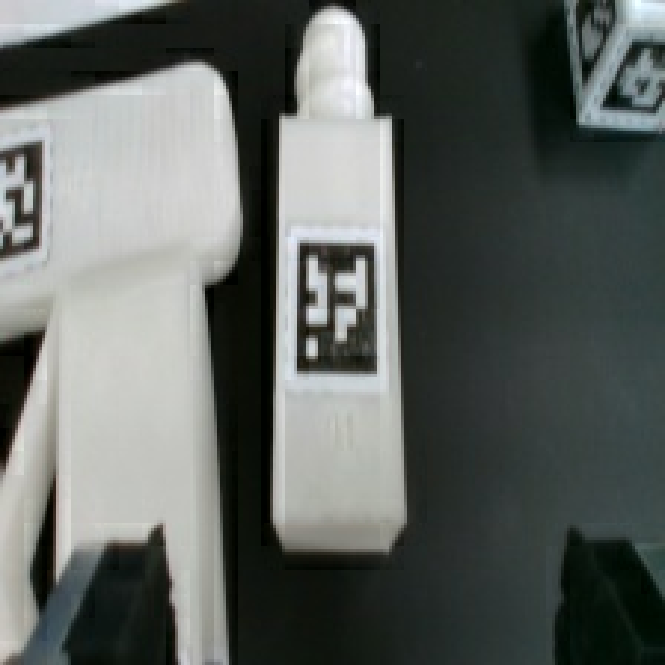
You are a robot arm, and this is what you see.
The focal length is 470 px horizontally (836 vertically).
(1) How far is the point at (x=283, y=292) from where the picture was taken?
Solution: The camera is 11.3 centimetres from the point at (x=283, y=292).
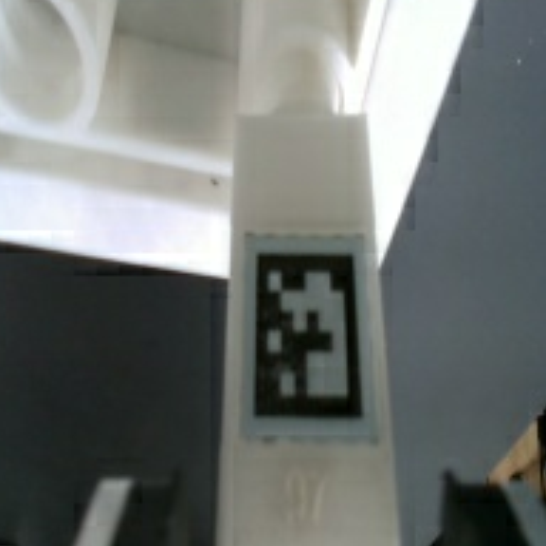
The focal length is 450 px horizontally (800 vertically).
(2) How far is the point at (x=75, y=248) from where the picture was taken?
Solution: The camera is 14.8 centimetres from the point at (x=75, y=248).
